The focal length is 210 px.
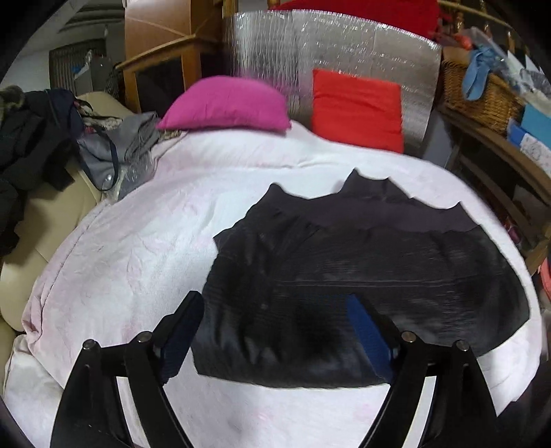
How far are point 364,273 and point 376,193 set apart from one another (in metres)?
0.17

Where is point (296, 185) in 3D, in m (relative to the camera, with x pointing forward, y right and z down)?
(0.435, 0.044, -0.107)

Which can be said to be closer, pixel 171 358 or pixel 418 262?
pixel 171 358

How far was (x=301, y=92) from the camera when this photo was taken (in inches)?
32.15

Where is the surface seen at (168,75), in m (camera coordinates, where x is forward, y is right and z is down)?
(0.606, -0.440, -0.659)

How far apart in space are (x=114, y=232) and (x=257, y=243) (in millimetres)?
283

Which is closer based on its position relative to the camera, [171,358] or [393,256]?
[171,358]

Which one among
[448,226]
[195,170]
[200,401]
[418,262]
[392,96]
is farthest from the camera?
[392,96]

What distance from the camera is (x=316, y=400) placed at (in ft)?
0.51

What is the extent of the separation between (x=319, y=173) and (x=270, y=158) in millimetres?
141

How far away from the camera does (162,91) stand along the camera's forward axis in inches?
25.80

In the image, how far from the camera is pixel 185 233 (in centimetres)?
29.9

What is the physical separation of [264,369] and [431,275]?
0.20 m

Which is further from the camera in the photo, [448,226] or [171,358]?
[448,226]

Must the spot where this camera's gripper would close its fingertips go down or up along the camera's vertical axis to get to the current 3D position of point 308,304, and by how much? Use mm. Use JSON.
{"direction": "down", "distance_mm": 29}

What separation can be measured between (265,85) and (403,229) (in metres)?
0.57

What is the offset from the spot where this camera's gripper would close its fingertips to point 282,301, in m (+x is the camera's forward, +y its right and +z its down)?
(0.066, 0.007, 0.026)

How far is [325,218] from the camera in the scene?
29.2 centimetres

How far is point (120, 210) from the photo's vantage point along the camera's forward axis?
36.2 cm

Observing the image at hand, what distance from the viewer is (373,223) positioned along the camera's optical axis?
0.29 metres

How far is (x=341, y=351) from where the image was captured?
155 millimetres

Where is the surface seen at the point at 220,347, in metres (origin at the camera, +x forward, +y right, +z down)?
(0.162, -0.047, 0.096)

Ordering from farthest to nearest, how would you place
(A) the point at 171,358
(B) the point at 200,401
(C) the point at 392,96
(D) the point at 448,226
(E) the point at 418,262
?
(C) the point at 392,96 → (D) the point at 448,226 → (E) the point at 418,262 → (B) the point at 200,401 → (A) the point at 171,358

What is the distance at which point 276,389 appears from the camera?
0.17 m

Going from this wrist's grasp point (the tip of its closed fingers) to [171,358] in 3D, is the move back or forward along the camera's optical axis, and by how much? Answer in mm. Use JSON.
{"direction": "back", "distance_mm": 66}

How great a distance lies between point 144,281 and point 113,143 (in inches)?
15.91

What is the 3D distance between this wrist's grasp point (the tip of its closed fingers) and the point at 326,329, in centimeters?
7.7
